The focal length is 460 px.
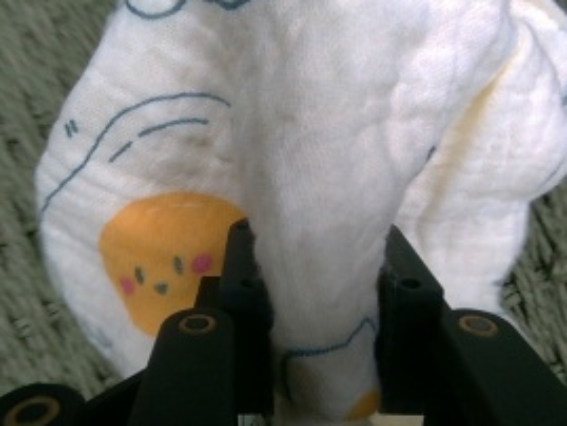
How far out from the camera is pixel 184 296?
105 millimetres

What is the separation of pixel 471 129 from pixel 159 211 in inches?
2.73

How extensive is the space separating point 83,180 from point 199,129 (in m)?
0.03

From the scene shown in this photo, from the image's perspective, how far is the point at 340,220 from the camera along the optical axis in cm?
7.7

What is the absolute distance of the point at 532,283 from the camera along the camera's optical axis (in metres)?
0.13

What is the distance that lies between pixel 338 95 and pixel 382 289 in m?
0.03

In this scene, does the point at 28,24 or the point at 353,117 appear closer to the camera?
the point at 353,117

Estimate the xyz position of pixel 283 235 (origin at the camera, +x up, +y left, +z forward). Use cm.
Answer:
(-0.4, 0.0, 7.8)

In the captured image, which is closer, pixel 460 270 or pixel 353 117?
pixel 353 117

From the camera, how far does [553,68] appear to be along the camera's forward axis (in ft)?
0.32

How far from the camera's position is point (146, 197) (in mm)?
103

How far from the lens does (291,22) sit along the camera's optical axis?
7.7 centimetres

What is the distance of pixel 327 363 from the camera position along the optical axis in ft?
0.26

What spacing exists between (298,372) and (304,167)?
0.04m

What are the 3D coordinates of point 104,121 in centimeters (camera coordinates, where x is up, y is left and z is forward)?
(1.9, 3.8, 9.6)

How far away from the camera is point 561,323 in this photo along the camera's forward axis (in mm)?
136

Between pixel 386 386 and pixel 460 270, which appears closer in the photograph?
pixel 386 386

